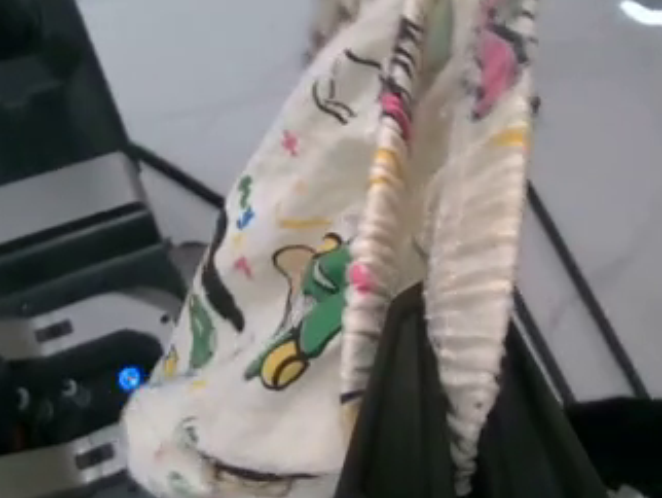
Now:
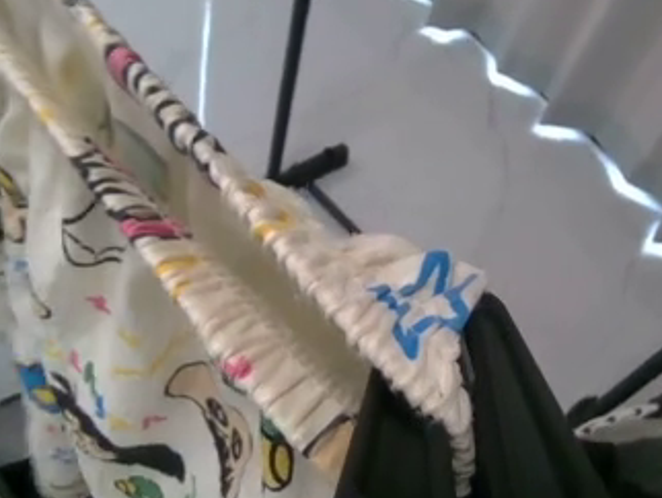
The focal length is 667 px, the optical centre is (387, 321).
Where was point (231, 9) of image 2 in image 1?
out of view
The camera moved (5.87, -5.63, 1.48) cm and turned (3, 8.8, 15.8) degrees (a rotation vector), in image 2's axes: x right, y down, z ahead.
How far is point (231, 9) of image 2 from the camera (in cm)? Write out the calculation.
Same point in image 1: out of view, so can't triangulate
Depth: about 153.2 cm
